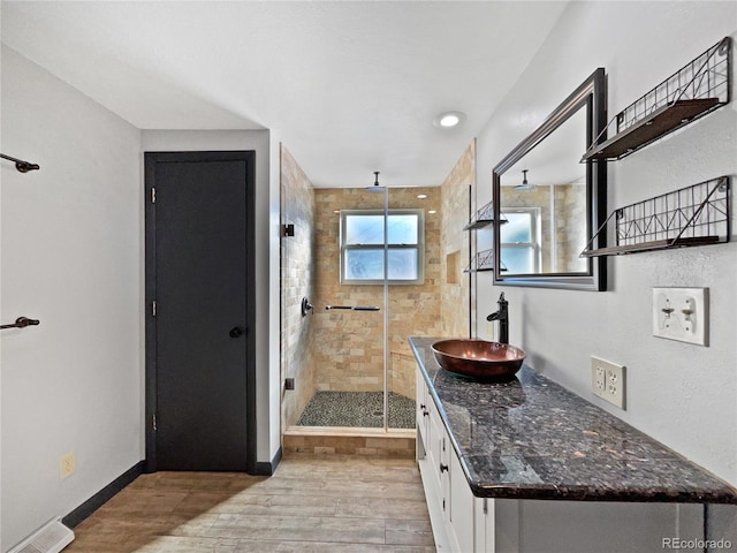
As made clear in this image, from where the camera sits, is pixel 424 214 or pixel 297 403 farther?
pixel 424 214

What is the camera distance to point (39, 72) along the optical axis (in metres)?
1.69

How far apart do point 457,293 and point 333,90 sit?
1.85 m

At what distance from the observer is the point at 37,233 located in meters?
1.66

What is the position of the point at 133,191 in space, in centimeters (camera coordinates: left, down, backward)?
(158, -57, -232)

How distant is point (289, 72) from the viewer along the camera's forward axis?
5.59ft

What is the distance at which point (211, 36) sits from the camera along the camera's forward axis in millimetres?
1452

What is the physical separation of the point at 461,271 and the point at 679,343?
205 cm

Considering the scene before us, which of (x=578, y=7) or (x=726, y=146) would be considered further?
(x=578, y=7)

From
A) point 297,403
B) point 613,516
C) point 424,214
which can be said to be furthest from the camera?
point 424,214

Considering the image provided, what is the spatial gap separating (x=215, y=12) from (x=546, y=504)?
6.29 ft

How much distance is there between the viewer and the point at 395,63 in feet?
5.35

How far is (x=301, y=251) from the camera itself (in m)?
3.14

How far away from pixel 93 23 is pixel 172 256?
134 cm

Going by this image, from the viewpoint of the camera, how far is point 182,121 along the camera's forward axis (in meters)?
2.26

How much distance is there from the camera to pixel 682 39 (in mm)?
808

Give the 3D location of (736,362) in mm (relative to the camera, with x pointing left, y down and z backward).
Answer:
(-726, 169, -682)

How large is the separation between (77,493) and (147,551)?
546mm

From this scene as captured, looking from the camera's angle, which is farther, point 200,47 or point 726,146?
point 200,47

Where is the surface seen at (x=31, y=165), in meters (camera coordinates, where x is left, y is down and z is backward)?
(1.52, -0.50, -1.56)

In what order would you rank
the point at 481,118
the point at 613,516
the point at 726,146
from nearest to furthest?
the point at 726,146
the point at 613,516
the point at 481,118

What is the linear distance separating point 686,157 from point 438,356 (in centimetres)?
104

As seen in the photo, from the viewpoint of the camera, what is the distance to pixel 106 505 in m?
2.02
